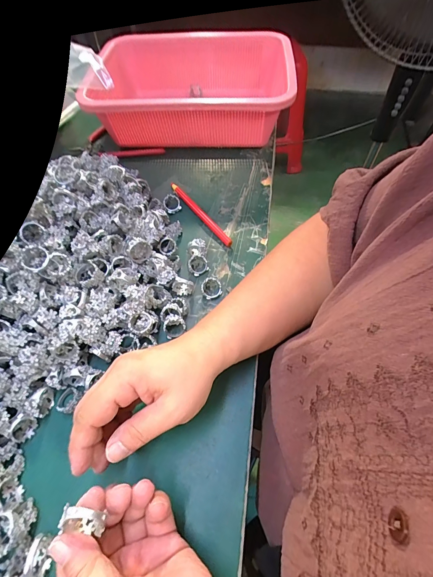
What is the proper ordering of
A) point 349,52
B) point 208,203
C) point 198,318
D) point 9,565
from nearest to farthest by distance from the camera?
point 9,565
point 198,318
point 208,203
point 349,52

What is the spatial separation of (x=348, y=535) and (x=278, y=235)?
4.018 feet

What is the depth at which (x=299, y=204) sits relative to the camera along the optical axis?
1.475 metres

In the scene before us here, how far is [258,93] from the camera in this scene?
0.523 m

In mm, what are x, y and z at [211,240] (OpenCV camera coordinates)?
(-6, -60, 374)

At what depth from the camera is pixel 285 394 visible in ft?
0.841

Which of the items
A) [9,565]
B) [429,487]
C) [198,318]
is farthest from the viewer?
[198,318]

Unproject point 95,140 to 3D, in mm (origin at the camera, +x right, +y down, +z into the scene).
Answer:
(-197, -241, 486)

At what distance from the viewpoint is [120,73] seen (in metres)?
0.501

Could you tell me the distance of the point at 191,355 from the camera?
224mm

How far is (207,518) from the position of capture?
23.1cm

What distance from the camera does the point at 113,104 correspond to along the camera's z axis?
399 millimetres

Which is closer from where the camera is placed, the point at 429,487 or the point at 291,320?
the point at 429,487

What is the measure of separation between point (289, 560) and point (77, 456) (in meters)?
0.155

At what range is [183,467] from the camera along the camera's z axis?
248 millimetres

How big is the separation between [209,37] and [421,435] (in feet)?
1.983

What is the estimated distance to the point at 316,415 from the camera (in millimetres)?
210

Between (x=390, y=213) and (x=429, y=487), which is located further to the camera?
(x=390, y=213)

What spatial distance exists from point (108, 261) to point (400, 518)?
11.68 inches

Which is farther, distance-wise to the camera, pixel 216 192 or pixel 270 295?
pixel 216 192

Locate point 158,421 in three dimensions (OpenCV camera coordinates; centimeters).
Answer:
(-4.0, 9.1, 20.4)

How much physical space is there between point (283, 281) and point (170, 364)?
0.427ft

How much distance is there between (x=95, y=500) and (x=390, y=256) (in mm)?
248
